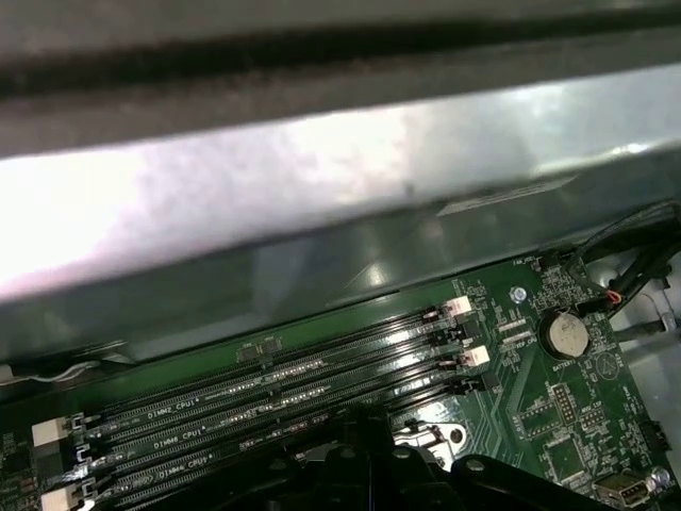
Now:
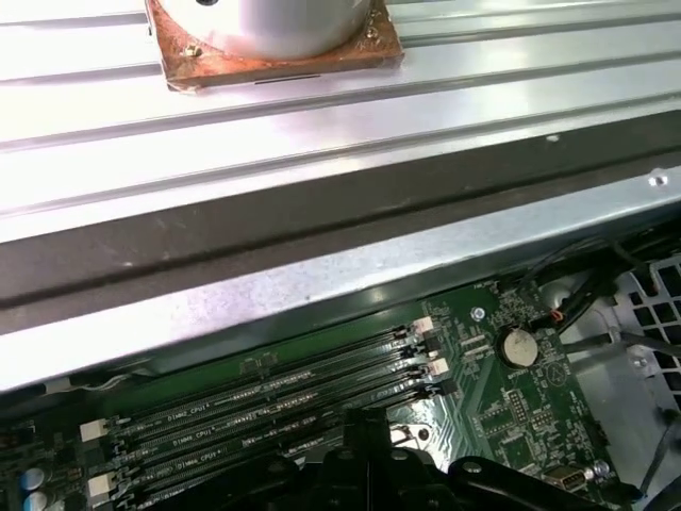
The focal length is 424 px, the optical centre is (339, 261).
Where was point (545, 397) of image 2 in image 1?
[595, 393]
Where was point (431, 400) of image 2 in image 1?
[465, 396]
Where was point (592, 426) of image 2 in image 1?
[649, 427]
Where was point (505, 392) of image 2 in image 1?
[550, 386]
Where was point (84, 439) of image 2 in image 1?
[37, 443]
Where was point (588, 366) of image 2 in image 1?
[639, 357]
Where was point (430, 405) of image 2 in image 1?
[464, 401]
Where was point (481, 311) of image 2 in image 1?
[522, 291]
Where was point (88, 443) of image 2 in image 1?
[43, 447]
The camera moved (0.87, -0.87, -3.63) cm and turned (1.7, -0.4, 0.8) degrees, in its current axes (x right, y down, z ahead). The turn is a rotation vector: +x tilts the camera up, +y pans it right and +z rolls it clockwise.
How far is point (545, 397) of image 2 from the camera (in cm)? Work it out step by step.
In image 1: (595, 393)
Lens distortion: small
Without the rotation = (595, 393) rotated by (-1.7, 0.4, -0.8) degrees = (603, 404)
Parallax in x = 603 − 545 = 58 px
Pixels from centre = 603 − 339 = 264 px
Depth = (focal length × move right − pixels from centre × move ahead) / parallax = (424 × 0.87 − 264 × (-3.63)) / 58 = (368.88 − (-958.32)) / 58 = 1327.2 / 58 = 22.9 cm
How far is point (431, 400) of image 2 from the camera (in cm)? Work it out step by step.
In image 1: (465, 396)
Lens distortion: small
Without the rotation = (465, 396) rotated by (-1.7, 0.4, -0.8) degrees = (471, 408)
Parallax in x = 471 − 431 = 40 px
Pixels from centre = 471 − 339 = 132 px
Depth = (focal length × move right − pixels from centre × move ahead) / parallax = (424 × 0.87 − 132 × (-3.63)) / 40 = (368.88 − (-479.16)) / 40 = 848.04 / 40 = 21.2 cm
